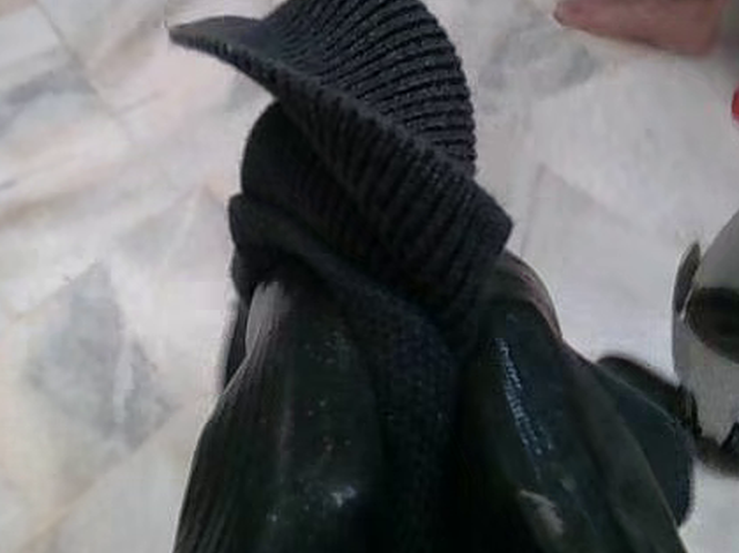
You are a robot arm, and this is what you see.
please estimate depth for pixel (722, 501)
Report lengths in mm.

~830 millimetres.

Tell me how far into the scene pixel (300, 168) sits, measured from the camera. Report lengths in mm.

~73 millimetres.

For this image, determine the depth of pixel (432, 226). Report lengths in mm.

~64 millimetres.

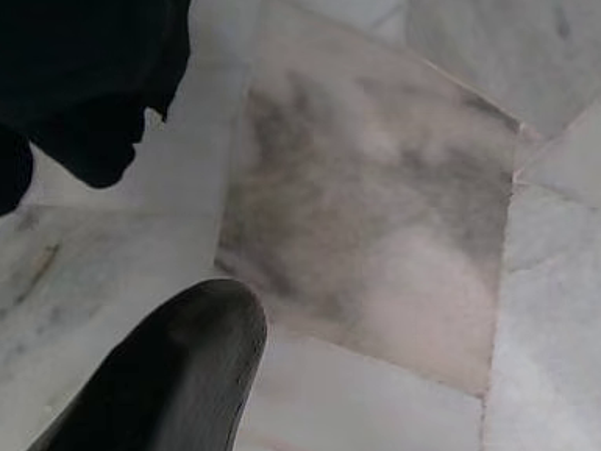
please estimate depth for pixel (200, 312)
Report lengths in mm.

~84 millimetres.

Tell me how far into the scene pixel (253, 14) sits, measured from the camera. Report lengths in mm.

~755 millimetres.

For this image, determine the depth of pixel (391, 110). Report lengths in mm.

~693 millimetres.

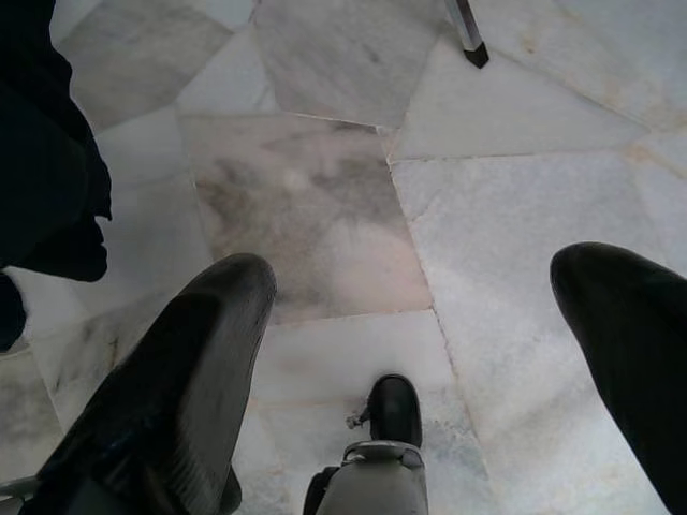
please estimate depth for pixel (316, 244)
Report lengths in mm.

~669 millimetres.

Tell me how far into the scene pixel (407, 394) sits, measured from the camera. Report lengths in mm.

~608 millimetres.

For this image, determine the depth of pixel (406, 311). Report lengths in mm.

~641 millimetres.

